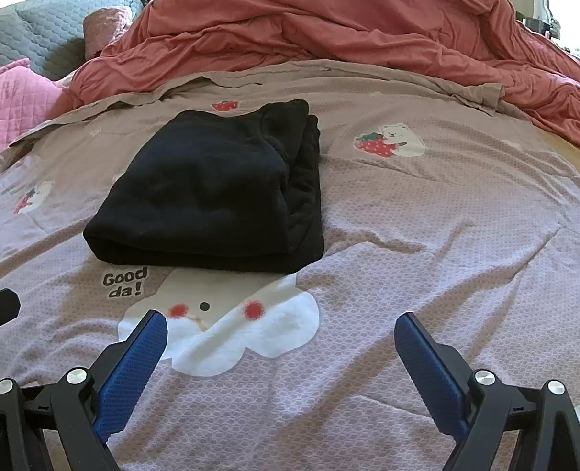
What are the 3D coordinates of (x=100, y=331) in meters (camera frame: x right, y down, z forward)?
(-0.143, 0.073, 0.180)

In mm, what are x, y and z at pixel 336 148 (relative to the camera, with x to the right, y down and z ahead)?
(58, -106, 347)

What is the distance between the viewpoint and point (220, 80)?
0.572 m

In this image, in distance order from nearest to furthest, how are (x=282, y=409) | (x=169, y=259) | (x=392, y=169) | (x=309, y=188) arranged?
1. (x=282, y=409)
2. (x=169, y=259)
3. (x=309, y=188)
4. (x=392, y=169)

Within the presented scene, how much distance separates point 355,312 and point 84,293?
8.82 inches

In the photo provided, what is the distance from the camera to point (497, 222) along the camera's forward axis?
0.774 ft

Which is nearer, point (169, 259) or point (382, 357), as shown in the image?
point (382, 357)

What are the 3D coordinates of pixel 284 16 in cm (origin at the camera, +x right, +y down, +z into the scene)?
(-0.8, -51.1, 54.4)

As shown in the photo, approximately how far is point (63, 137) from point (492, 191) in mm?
820

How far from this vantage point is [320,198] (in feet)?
0.859

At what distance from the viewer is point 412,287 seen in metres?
0.193

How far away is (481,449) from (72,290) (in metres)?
0.291

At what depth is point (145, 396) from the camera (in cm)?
14.5

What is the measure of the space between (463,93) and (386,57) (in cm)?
17.9

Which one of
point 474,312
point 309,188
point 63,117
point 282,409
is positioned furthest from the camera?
point 63,117

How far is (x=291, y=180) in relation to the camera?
0.258m

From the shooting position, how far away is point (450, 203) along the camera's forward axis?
259 mm

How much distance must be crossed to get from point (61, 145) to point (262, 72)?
48.5 cm

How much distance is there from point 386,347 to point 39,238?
0.397 meters

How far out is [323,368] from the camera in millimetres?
156

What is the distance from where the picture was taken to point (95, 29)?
0.822 metres

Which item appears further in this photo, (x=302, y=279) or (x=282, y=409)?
(x=302, y=279)

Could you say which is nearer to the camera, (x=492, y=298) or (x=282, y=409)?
(x=282, y=409)
